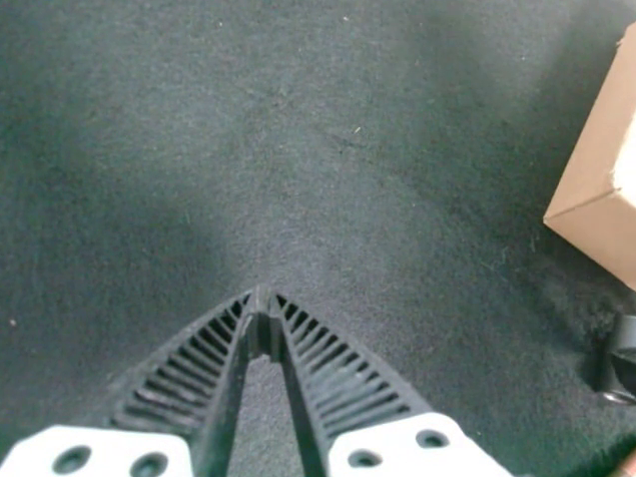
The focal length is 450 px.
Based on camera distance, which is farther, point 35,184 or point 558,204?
point 558,204

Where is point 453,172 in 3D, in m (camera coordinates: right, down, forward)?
(0.058, -0.028, 0.197)

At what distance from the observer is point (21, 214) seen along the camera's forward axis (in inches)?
5.91

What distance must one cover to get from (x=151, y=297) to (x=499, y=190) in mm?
148

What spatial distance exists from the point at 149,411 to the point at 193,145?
0.113 metres

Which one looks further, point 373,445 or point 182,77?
point 182,77

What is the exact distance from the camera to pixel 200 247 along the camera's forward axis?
161 mm

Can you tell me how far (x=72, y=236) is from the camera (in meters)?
0.152

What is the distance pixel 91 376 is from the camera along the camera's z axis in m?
0.141

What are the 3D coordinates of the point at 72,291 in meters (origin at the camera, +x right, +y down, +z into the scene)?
(-0.080, 0.017, 0.147)

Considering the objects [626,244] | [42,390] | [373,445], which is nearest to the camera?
[373,445]

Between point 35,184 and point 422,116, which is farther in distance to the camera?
point 422,116

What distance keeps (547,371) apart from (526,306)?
0.084 feet

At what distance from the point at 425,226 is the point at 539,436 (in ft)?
0.287

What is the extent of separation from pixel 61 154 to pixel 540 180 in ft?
0.644

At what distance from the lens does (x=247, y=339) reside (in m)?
0.112

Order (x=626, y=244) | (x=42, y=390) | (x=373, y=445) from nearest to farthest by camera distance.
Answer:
(x=373, y=445), (x=42, y=390), (x=626, y=244)

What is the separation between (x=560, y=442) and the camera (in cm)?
17.3

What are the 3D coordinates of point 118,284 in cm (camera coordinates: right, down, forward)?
(-6.6, 1.5, 15.1)

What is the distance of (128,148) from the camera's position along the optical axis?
6.52 inches

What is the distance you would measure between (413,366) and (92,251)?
0.391 ft

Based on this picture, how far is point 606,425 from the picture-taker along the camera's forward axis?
7.07 inches

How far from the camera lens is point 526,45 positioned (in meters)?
0.231
